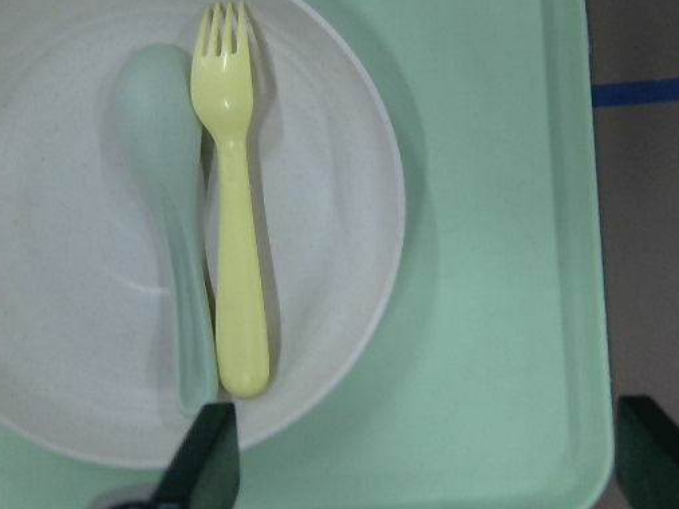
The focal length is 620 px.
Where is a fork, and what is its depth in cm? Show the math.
Pixel: (222, 101)
Edges: (216, 5), (240, 397)
Size in pixels = √((240 − 216)² + (397 − 5)²) = 393 px
Actual size ≈ 15.8 cm
Depth = focal length × actual size / size in pixels = 620 × 15.8 / 393 = 24.9 cm
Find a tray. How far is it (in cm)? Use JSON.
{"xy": [473, 402], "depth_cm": 26.2}
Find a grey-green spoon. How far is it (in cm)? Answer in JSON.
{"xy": [157, 121], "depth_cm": 24.9}
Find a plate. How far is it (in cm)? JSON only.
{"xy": [59, 298], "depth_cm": 25.8}
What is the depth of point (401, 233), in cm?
24.8
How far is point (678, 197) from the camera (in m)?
0.265
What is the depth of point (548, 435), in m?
0.262
